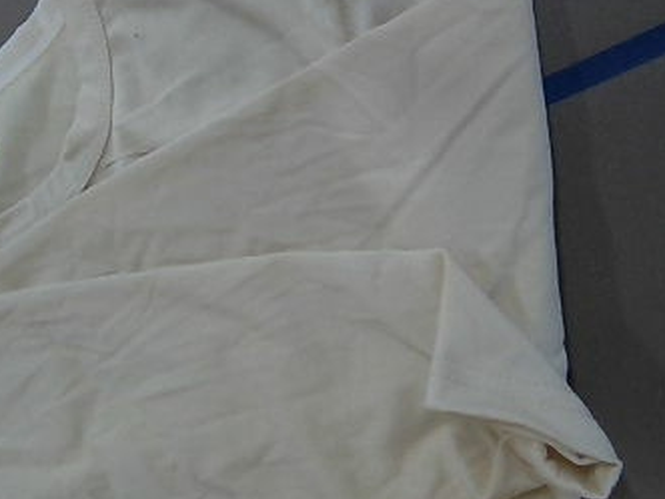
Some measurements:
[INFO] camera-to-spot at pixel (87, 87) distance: 15.6 in
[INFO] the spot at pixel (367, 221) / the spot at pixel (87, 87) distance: 5.4 in
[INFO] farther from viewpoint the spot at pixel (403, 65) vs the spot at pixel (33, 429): the spot at pixel (33, 429)
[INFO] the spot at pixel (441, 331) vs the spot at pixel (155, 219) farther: the spot at pixel (155, 219)
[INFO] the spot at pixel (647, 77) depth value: 12.9 in
